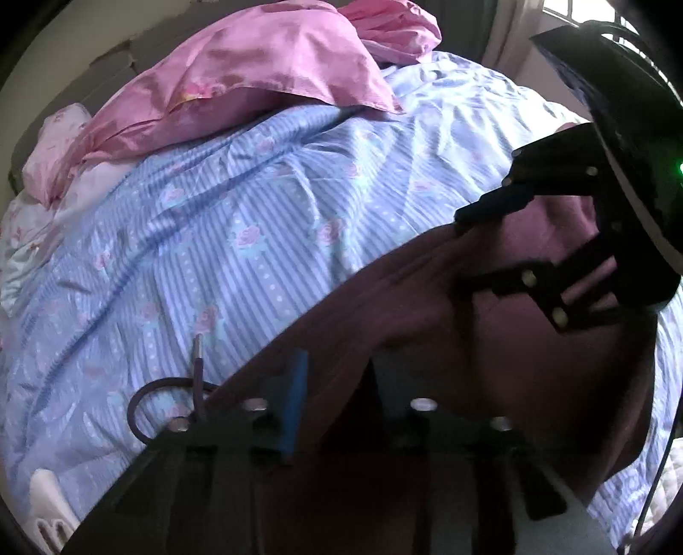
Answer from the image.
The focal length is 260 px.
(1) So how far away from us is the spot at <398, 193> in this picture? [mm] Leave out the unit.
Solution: 202
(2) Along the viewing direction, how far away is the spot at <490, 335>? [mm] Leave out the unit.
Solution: 128
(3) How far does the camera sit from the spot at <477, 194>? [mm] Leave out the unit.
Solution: 204
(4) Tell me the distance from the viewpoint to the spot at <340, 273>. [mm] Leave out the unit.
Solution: 166
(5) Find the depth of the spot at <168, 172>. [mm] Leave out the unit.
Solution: 218
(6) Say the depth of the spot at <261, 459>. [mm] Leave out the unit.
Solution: 62
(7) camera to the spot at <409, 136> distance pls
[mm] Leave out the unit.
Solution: 242
